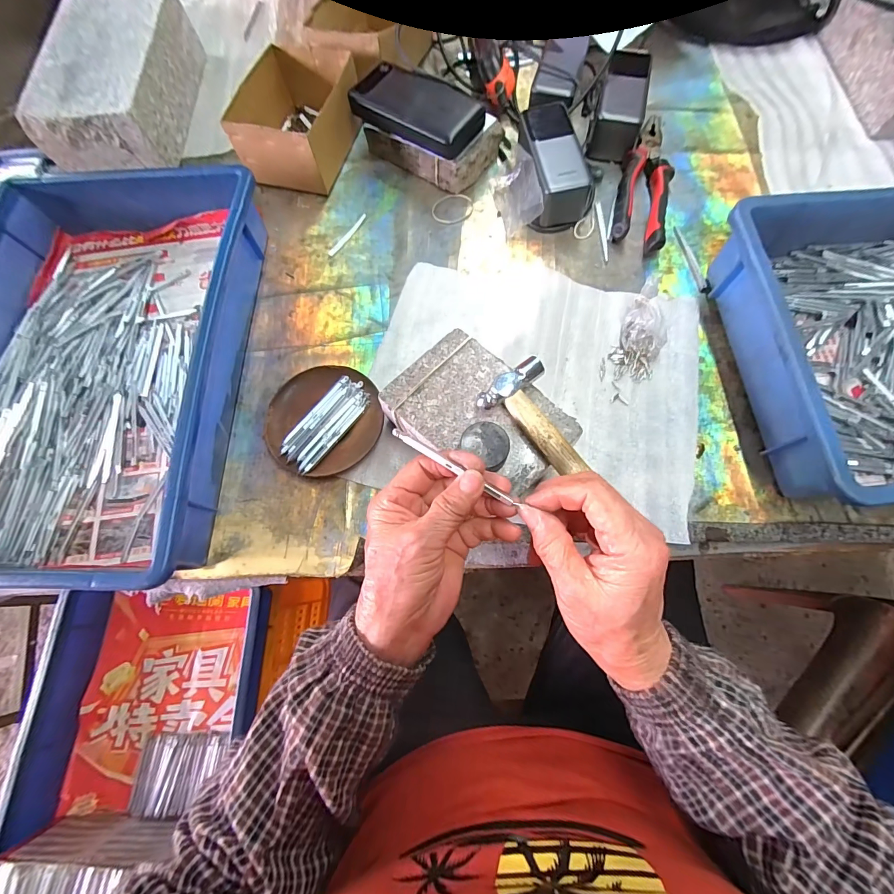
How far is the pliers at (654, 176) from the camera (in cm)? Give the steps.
Opposite edges: (660, 119), (643, 257)
Actual size across the view ~ 16.9 cm
Size in the image = sqrt((660 - 643)**2 + (257 - 119)**2) = 139 px
Focal length ~ 390 px
Distance = focal length * actual size / size in the image = 390 * 16.9 / 139 = 47.4 cm
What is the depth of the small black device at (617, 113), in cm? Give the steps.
Opposite edges: (636, 51), (606, 162)
Actual size across the view ~ 14.6 cm
Size in the image = sqrt((636 - 606)**2 + (162 - 51)**2) = 115 px
Distance = focal length * actual size / size in the image = 390 * 14.6 / 115 = 49.5 cm
